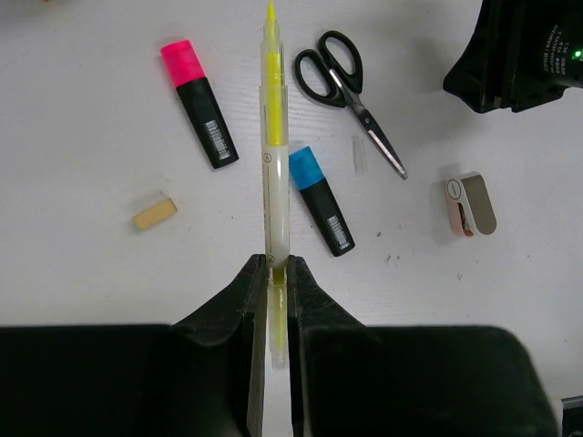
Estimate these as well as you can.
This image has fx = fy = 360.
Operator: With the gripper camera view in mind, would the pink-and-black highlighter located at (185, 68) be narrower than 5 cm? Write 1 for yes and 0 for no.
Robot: 1
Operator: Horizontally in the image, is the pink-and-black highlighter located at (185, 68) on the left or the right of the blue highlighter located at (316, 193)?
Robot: left
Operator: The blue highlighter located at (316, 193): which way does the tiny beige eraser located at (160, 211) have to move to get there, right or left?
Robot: right
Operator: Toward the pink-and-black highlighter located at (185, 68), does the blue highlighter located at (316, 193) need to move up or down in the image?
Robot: up
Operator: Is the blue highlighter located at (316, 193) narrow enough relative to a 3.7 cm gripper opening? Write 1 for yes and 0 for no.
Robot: 1
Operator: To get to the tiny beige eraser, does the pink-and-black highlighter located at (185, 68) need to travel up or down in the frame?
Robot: down
